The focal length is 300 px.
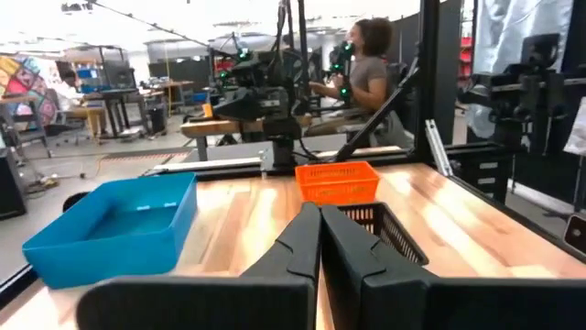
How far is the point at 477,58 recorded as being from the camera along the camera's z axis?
2.529 m

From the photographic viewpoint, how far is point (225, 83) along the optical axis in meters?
0.609

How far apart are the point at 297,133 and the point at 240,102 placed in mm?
208

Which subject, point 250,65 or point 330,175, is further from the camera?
point 330,175

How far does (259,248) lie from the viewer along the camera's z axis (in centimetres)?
45.4

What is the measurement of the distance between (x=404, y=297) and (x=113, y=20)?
5897 millimetres

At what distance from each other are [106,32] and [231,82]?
534.0 cm

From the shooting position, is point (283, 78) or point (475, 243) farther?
point (283, 78)

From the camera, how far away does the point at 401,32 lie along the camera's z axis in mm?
3592

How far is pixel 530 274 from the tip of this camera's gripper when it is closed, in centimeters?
38.5

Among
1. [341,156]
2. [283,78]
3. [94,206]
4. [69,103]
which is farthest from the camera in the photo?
[69,103]

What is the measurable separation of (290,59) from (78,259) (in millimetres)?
553

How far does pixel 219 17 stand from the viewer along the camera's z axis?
4.894 meters

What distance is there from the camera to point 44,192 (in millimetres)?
3237

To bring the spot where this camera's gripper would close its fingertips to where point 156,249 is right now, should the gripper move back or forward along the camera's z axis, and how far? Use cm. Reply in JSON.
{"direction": "forward", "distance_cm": 28.7}

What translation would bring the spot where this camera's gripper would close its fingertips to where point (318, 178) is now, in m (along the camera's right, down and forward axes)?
(0.040, 0.004, 0.531)

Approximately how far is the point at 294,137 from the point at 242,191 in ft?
0.615

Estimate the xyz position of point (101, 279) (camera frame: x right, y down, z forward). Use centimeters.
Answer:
(-26.1, 15.0, 39.6)

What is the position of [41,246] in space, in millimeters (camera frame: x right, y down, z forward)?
(-352, 109, 408)

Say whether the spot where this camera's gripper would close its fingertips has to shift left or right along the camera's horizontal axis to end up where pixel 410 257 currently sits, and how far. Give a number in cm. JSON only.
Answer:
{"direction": "right", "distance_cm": 12.4}

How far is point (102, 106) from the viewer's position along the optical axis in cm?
492.6

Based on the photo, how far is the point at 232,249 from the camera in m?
0.457

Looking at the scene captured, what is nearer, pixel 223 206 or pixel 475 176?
pixel 223 206

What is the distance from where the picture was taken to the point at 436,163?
71.8 centimetres

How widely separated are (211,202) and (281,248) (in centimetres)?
59.7

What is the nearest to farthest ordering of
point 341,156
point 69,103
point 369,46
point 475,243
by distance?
point 475,243
point 341,156
point 369,46
point 69,103

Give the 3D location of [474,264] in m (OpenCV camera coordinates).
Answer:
(0.233, 0.126, 0.381)
